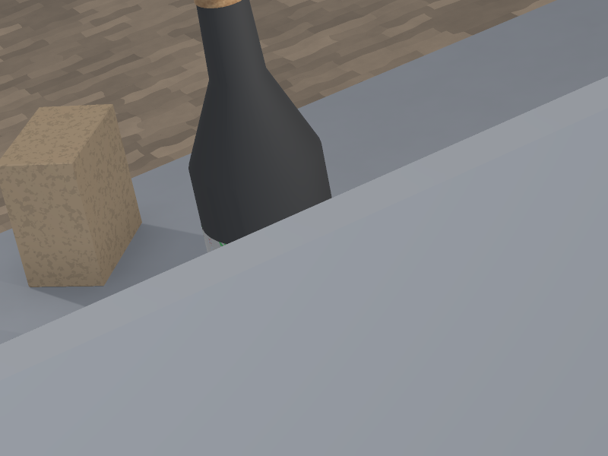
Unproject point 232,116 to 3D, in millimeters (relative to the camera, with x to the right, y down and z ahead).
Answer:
(-39, -60, 1082)

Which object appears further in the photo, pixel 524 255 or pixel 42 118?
pixel 42 118

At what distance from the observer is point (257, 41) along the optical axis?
107.8 cm

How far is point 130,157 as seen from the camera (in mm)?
3379

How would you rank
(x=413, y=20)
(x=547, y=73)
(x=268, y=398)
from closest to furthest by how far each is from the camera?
(x=268, y=398)
(x=547, y=73)
(x=413, y=20)

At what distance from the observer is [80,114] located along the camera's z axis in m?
1.411

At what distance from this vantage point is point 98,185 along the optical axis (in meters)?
1.389

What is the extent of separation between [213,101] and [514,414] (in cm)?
39.4

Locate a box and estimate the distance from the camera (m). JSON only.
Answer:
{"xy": [70, 195], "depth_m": 1.361}

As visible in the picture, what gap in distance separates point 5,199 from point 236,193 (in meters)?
0.334

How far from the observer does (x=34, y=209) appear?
4.510ft

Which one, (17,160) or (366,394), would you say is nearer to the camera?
(366,394)

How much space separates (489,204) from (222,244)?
0.430 m

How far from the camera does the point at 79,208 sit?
1.365 metres

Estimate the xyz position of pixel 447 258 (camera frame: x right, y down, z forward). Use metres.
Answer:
(0.050, 0.010, 0.697)

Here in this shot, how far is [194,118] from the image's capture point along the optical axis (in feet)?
11.372

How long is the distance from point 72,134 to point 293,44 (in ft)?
7.550

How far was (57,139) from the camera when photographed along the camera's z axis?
1382 mm
